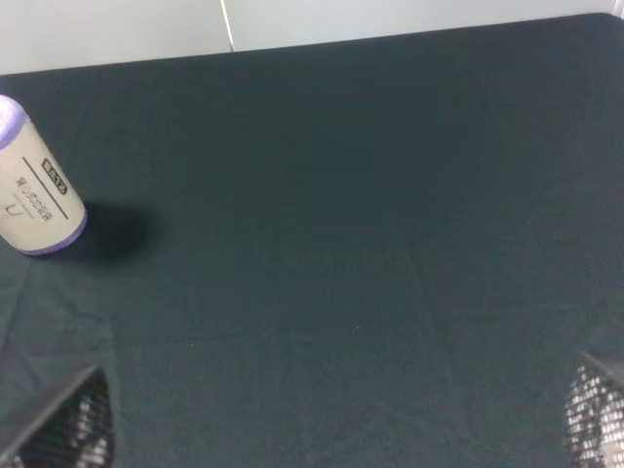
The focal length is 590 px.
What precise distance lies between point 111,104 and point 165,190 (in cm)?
15.6

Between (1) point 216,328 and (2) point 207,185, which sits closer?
(1) point 216,328

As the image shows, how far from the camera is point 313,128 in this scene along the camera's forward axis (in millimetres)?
561

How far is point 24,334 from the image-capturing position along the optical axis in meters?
0.43

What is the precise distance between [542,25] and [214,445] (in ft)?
1.80

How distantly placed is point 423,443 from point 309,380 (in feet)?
0.27

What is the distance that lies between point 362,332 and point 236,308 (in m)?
0.09

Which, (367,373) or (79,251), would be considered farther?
(79,251)

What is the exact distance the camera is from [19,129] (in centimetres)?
39.9

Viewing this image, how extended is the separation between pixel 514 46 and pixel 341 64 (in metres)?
0.18

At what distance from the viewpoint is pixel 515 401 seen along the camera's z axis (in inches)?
14.38

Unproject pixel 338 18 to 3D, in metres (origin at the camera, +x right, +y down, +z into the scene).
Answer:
(0.032, -0.240, 0.643)

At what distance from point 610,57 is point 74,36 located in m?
0.56

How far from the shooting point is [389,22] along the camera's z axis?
0.65 metres

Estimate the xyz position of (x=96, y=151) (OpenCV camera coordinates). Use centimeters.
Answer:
(-20.4, -8.3, 56.4)

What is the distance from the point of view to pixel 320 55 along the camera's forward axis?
2.112ft

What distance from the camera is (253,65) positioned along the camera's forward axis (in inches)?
25.22

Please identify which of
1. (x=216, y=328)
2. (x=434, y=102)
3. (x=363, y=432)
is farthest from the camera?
(x=434, y=102)

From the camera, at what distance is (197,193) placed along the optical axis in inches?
20.24

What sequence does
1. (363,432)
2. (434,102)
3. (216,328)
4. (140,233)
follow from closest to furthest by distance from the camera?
1. (363,432)
2. (216,328)
3. (140,233)
4. (434,102)

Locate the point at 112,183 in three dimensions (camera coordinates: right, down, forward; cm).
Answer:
(-17.7, -4.9, 53.1)

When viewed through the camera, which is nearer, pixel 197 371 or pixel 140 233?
pixel 197 371

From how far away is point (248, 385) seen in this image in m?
0.39
